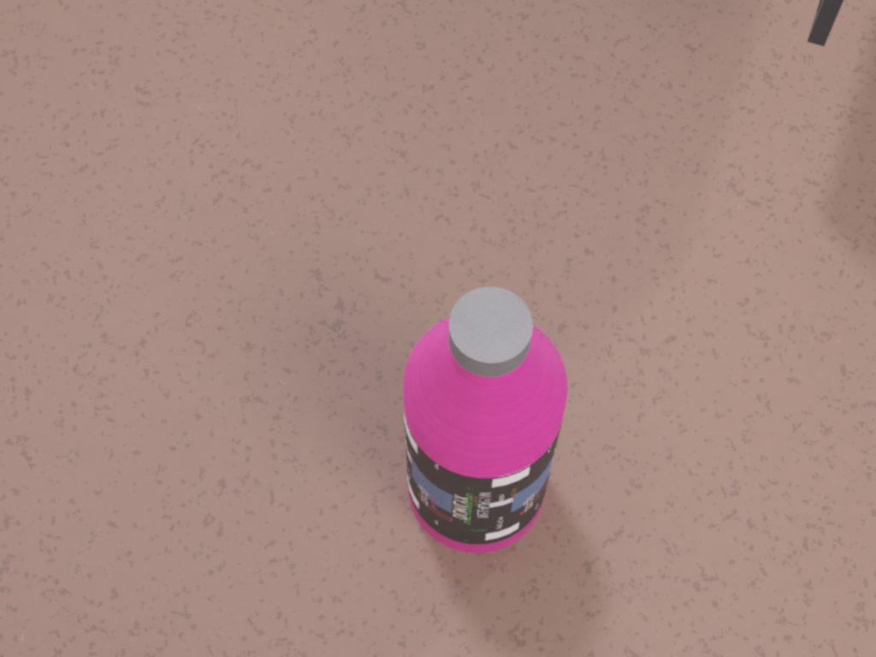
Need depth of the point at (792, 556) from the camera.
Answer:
About 26.0 inches.
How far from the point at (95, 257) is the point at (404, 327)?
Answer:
The distance is about 6.4 inches.
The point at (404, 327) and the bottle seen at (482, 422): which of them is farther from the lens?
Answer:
The point at (404, 327).
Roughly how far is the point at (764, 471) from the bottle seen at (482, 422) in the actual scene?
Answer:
Estimated: 8.1 inches.
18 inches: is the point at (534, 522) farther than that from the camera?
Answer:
Yep.
